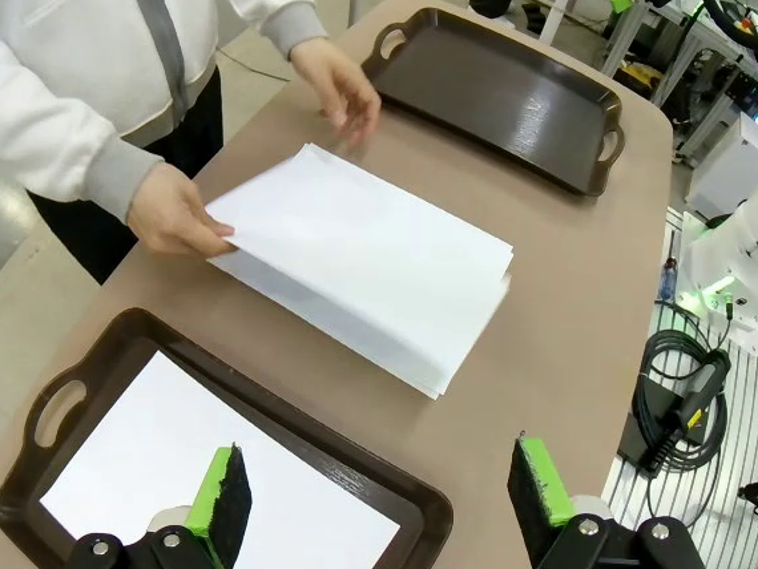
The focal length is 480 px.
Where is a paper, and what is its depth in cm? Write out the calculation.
Location: (412, 274)
Endpoints: (242, 185), (482, 328)
Span in the image = sqrt((482 - 242)^2 + (328 - 185)^2) = 279 px
True span: about 32.4 cm
Distance = focal length * true span / span in the image = 480 * 32.4 / 279 = 55.7 cm
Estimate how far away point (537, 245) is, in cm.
57.7
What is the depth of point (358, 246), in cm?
54.3
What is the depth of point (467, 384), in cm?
49.1
